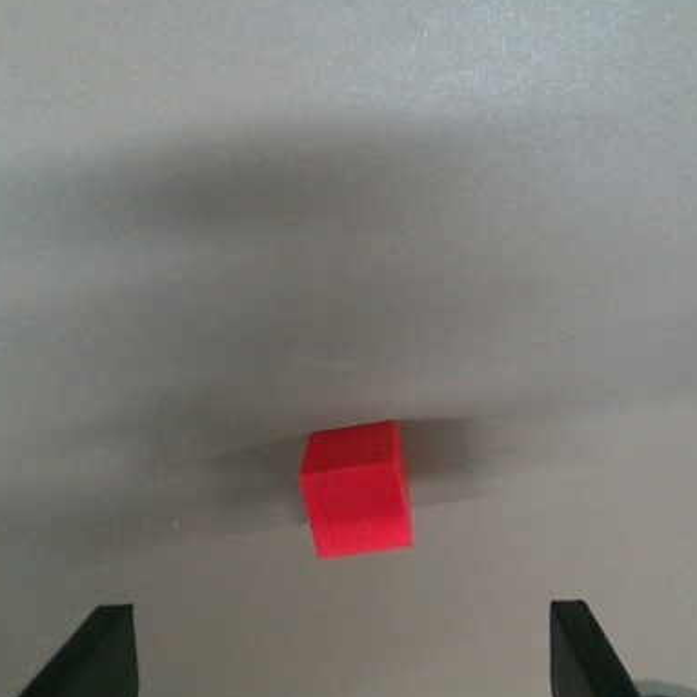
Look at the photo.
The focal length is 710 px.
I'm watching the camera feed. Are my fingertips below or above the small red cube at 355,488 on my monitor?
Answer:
Below.
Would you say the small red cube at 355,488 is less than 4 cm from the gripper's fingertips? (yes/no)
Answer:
No.
